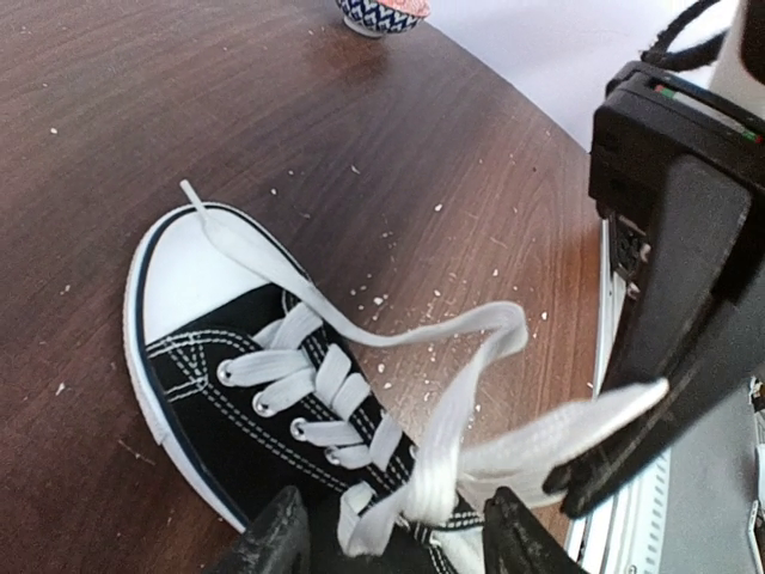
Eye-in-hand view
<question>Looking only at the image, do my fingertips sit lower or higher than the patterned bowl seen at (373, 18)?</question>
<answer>lower</answer>
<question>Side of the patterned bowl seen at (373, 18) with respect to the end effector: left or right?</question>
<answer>left</answer>
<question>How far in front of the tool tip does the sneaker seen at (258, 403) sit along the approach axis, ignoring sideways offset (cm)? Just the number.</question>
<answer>4.4</answer>
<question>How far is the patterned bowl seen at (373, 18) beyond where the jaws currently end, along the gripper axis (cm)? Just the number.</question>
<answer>36.6</answer>
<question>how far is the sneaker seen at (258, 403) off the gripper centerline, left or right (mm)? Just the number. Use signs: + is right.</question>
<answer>-49</answer>
